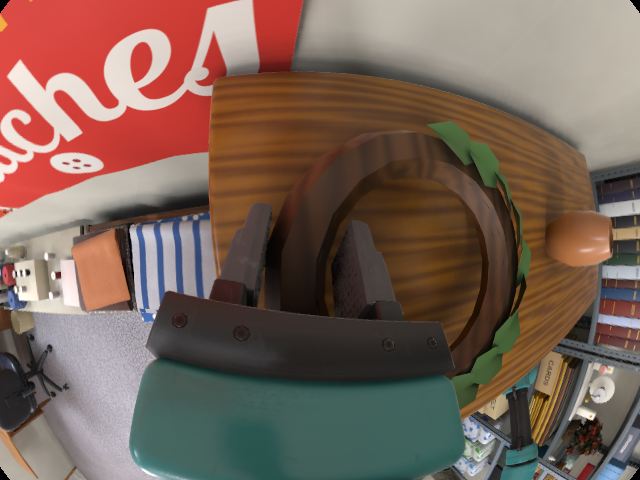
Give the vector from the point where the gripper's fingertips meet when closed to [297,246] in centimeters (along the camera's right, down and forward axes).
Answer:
(-0.2, 0.4, -1.8)

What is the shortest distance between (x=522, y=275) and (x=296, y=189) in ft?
0.615

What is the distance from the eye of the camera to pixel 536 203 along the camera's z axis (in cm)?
23.8

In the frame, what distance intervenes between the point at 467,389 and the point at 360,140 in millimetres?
190

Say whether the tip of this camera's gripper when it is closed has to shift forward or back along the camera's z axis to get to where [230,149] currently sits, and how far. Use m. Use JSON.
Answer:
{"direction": "forward", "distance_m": 0.034}

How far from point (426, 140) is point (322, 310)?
4.74 inches

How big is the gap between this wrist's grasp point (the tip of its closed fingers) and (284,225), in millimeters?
17

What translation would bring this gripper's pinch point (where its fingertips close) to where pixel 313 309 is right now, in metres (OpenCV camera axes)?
(0.005, 0.035, -0.017)

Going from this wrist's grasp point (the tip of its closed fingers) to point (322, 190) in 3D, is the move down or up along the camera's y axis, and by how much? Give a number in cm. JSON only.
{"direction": "up", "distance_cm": 2.4}

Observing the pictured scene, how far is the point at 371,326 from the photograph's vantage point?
2.72 inches

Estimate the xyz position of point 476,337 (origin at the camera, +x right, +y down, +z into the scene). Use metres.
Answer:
(0.121, 0.075, 0.144)

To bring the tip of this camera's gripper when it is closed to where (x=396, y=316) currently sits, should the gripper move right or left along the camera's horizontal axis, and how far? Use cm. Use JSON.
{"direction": "right", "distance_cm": 3.7}

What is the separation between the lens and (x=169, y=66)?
13.7 centimetres

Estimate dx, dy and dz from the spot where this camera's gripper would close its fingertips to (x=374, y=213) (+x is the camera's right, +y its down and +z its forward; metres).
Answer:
(0.052, -0.020, 0.053)

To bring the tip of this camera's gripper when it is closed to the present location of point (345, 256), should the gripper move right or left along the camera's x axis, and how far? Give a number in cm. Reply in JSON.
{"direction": "right", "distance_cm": 2.1}

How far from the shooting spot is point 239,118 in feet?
0.547

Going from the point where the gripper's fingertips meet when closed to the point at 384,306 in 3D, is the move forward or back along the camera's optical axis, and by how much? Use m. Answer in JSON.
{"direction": "back", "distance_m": 0.048}

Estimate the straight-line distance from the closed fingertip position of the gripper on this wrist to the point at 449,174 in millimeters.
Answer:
106

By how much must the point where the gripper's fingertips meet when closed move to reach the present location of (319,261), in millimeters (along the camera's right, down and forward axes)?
(8, 12, -13)

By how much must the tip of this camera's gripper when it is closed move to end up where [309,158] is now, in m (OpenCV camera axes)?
(0.000, -0.062, 0.045)
